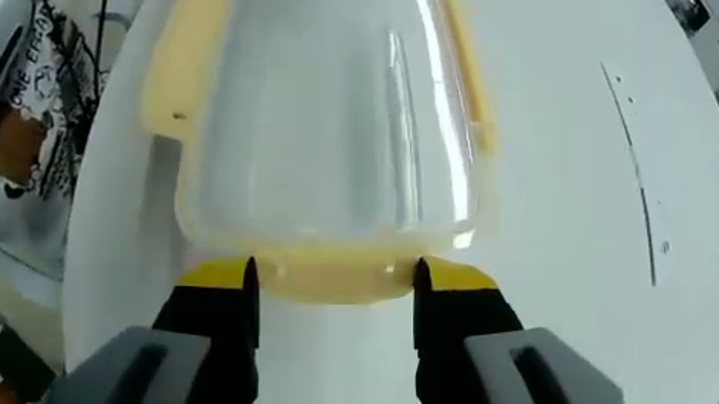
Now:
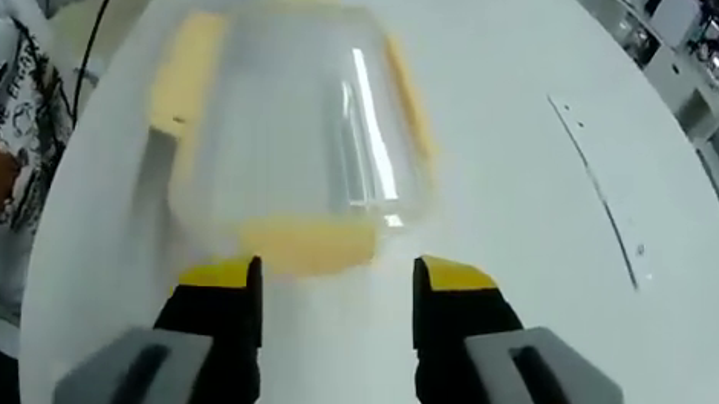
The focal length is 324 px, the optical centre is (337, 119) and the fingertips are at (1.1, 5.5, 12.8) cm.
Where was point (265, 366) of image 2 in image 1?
[263, 368]
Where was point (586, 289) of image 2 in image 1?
[607, 289]
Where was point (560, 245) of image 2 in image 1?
[591, 237]
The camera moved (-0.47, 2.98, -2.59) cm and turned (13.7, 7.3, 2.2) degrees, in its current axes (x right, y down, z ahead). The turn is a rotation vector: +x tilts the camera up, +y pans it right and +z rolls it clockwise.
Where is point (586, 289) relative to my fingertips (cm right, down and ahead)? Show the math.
In image 1: (607, 289)
Lens distortion: significant, but it mostly cancels in the depth
With the camera's turn undone = (607, 289) rotated by (-13.7, -7.3, -2.2) degrees = (587, 368)
Disparity in y = 368 - 289 = 79 px
Pixels from centre = 368 - 119 = 249 px
Depth = (focal length * move down - pixels from centre * move ahead) / disparity = (324 * 2.98 - 249 * (-2.59)) / 79 = (965.52 - (-644.91)) / 79 = 1610.43 / 79 = 20.4 cm
Right of the camera ~ 23.4 cm
Down from the camera ~ 16.0 cm
From the fingertips = (right, down, depth) - fingertips = (23.4, 16.0, 20.4) - (1.1, 5.5, 12.8) = (22.3, 10.5, 7.6) cm
Would the fingertips close on that exact spot? no
